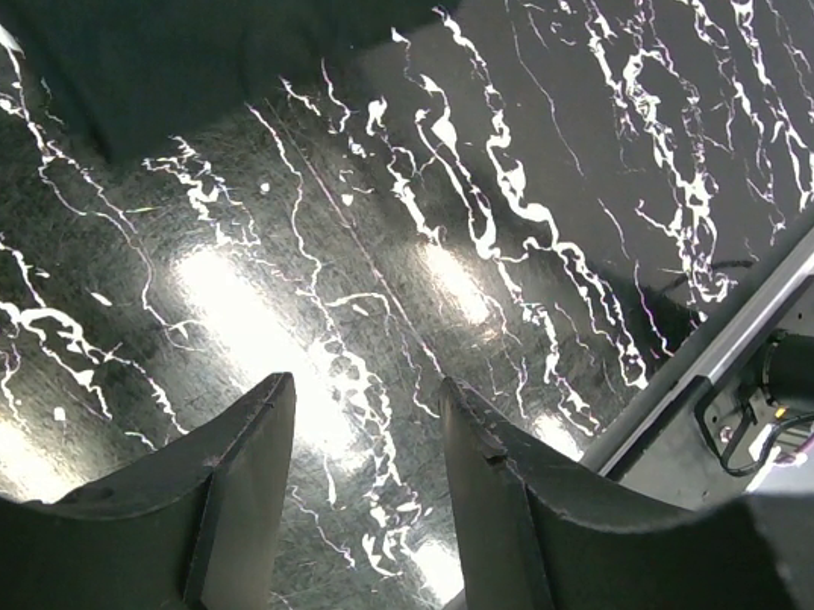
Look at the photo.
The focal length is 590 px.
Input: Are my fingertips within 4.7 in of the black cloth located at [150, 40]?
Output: no
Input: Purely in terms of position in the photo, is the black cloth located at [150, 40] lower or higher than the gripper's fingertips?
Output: higher
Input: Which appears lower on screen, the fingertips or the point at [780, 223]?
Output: the fingertips
